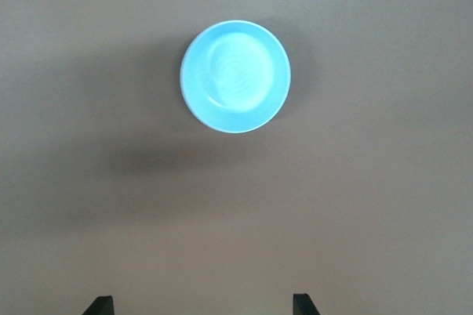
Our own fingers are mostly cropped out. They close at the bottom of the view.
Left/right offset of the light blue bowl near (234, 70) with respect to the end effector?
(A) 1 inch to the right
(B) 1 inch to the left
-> (A) 1 inch to the right
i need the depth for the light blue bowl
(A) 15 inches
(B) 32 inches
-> (A) 15 inches
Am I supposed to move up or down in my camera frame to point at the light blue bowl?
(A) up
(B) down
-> (A) up
